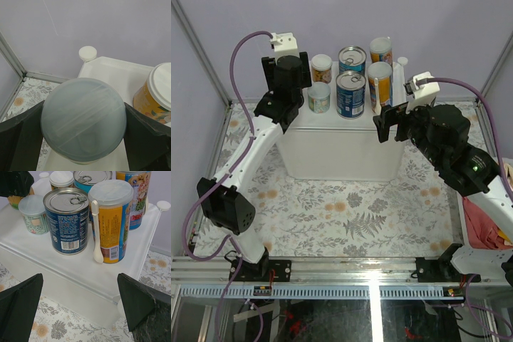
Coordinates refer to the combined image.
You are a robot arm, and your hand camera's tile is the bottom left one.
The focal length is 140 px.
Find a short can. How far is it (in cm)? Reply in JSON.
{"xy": [33, 217], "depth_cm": 30.1}
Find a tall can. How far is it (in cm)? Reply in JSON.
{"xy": [113, 224], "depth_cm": 21.4}
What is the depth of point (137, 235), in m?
0.33
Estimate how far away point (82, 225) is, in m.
0.26
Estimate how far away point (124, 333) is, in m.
0.48
